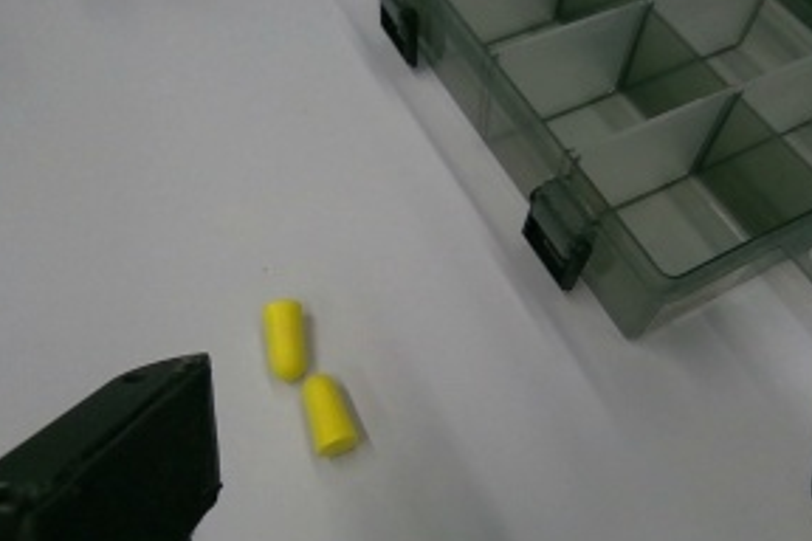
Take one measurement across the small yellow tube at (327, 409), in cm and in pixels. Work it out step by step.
Actual size ≈ 2.3 cm
Endpoints: (320, 376), (337, 451)
Apparent size = √((337 - 320)² + (451 - 376)²) = 77 px
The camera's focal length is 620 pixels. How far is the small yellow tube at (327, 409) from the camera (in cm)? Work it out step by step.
Distance = focal length × actual size / apparent size = 620 × 2.3 / 77 = 18.5 cm
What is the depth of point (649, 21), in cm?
21.4
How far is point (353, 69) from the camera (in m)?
0.254
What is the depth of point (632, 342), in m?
0.201
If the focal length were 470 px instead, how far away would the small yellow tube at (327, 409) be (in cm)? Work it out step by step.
Distance = focal length × actual size / apparent size = 470 × 2.3 / 77 = 14.0 cm
